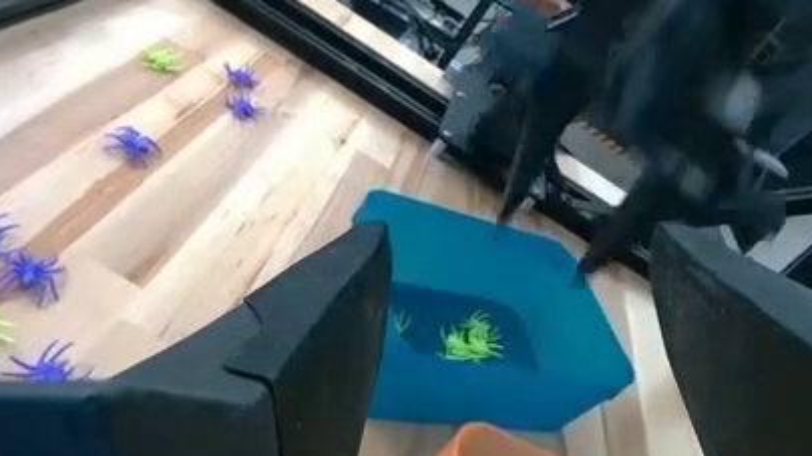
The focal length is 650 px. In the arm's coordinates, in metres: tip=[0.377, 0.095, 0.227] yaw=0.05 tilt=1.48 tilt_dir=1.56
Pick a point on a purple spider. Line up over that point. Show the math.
Purple spider: at (29, 274)
Spot straight below the gripper: below the picture
Offset right in the picture ≈ -0.122 m
Offset up in the picture ≈ 0.161 m
Picture right, in the arm's axes = (cos(yaw), sin(yaw)) = (cos(0.05), sin(0.05)) = (0.999, 0.050)
Picture up, in the arm's axes = (-sin(yaw), cos(yaw)) = (-0.050, 0.999)
Move = offset right × picture right + offset up × picture up = -0.122 × (0.999, 0.050) + 0.161 × (-0.050, 0.999) = (-0.130, 0.155) m
Target = tip + move = (0.377, 0.095) + (-0.130, 0.155) = (0.247, 0.250) m
Length of the move = √((-0.130)² + 0.155²) = 0.202 m
Lined up before moving (within 0.02 m)? 0.202 ≥ 0.02, so no
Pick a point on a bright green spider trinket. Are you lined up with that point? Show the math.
Bright green spider trinket: at (471, 344)
Spot straight below the gripper: below the picture
Offset right in the picture ≈ 0.130 m
Offset up in the picture ≈ 0.253 m
Picture right, in the arm's axes = (cos(yaw), sin(yaw)) = (cos(0.05), sin(0.05)) = (0.999, 0.050)
Picture up, in the arm's axes = (-sin(yaw), cos(yaw)) = (-0.050, 0.999)
Move = offset right × picture right + offset up × picture up = 0.130 × (0.999, 0.050) + 0.253 × (-0.050, 0.999) = (0.117, 0.259) m
Target = tip + move = (0.377, 0.095) + (0.117, 0.259) = (0.494, 0.354) m
Length of the move = √(0.117² + 0.259²) = 0.284 m
Lined up (within 0.02 m)? 0.284 ≥ 0.02, so no
